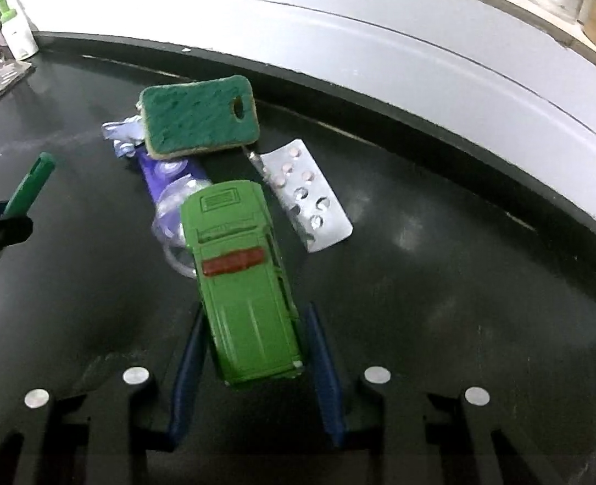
[request] how far away is the green toy car @ (245, 282) from the camera in this shot
(in m) Number only.
[reply] 0.108
[request] Depth to the spot at pixel (292, 71), please. (in m) Number only.
[reply] 0.310
[request] For this photo, is the spot at pixel (179, 422) or the spot at pixel (334, 34) closer to the camera?
[reply] spot at pixel (179, 422)
